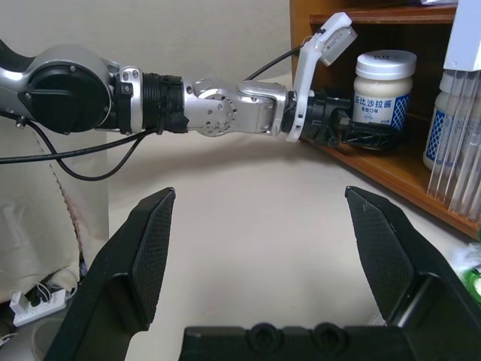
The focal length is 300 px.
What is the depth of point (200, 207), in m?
0.332
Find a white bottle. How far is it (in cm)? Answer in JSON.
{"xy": [383, 83], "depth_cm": 28.4}
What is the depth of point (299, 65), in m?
0.301
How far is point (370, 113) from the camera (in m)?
0.303
